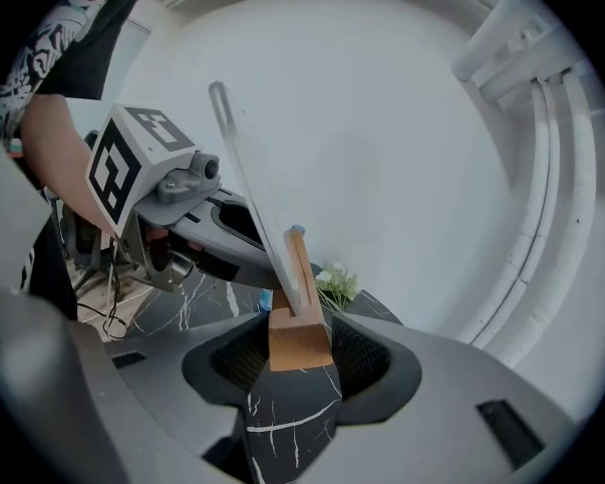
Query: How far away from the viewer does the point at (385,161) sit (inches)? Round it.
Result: Approx. 21 in
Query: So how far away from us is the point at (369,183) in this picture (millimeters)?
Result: Approx. 575 mm
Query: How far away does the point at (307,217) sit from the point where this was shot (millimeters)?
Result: Approx. 654 mm
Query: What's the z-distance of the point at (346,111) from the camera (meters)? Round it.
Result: Approx. 0.51 m
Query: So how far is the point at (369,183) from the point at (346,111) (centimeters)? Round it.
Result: Approx. 33 cm
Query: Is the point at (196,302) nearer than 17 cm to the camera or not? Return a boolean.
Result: False
